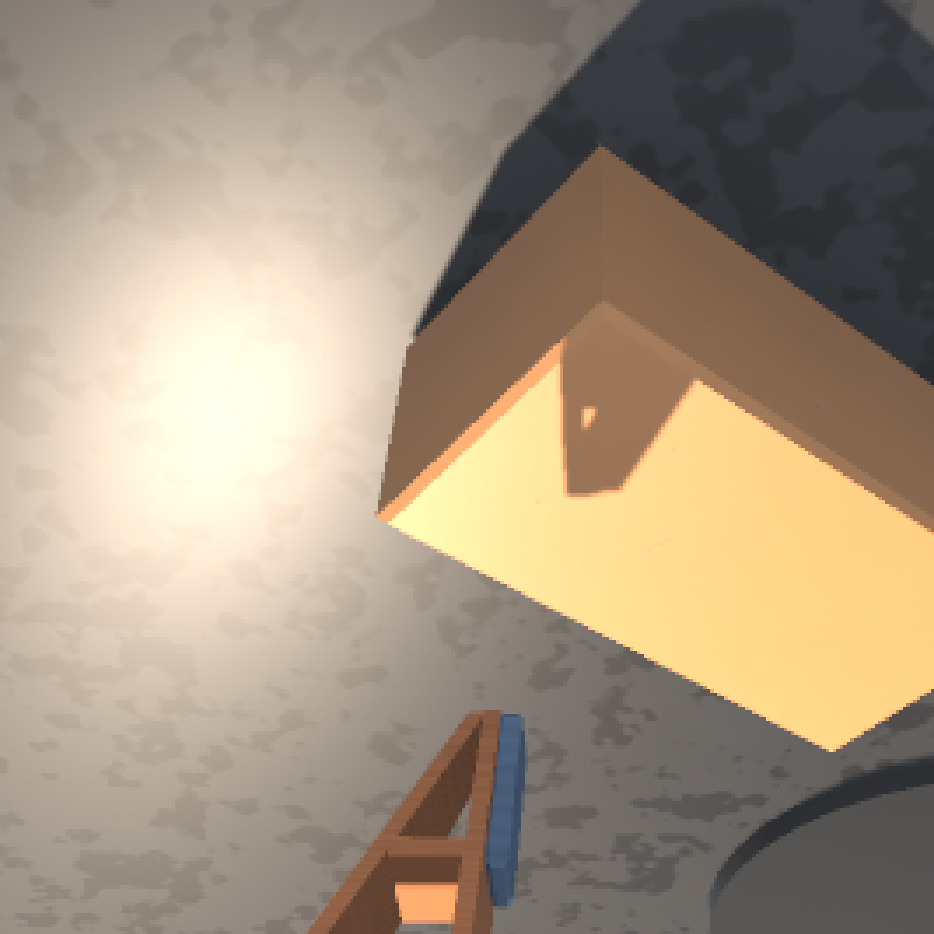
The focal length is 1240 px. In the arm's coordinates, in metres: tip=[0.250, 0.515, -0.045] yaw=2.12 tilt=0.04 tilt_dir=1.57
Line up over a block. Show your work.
Block: pixel (708, 467)
Spot straight below the gripper: (735, 577)
Error right in the picture ≈ -0.003 m
Error up in the picture ≈ 0.016 m
Picture right, in the arm's axes = (cos(yaw), sin(yaw)) = (cos(2.12), sin(2.12)) = (-0.522, 0.853)
Picture up, in the arm's axes = (-sin(yaw), cos(yaw)) = (-0.853, -0.522)
Move = error right × picture right + error up × picture up = -0.003 × (-0.522, 0.853) + 0.016 × (-0.853, -0.522) = (-0.012, -0.011) m
Goal = tip + move = (0.250, 0.515) + (-0.012, -0.011) = (0.238, 0.504) m
Distance to move = √((-0.012)² + (-0.011)²) = 0.016 m
Lined up before the move (within 0.02 m)? 0.016 < 0.02, so yes
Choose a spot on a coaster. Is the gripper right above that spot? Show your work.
Coaster: pixel (904, 876)
Spot straight below the gripper: (735, 577)
Error right in the picture ≈ 0.038 m
Error up in the picture ≈ -0.114 m
Picture right, in the arm's axes = (cos(yaw), sin(yaw)) = (cos(2.12), sin(2.12)) = (-0.522, 0.853)
Picture up, in the arm's axes = (-sin(yaw), cos(yaw)) = (-0.853, -0.522)
Move = error right × picture right + error up × picture up = 0.038 × (-0.522, 0.853) + (-0.114) × (-0.853, -0.522) = (0.077, 0.092) m
Goal = tip + move = (0.250, 0.515) + (0.077, 0.092) = (0.327, 0.607) m
Distance to move = √(0.077² + 0.092²) = 0.120 m
Lined up (within 0.02 m)? 0.120 ≥ 0.02, so no
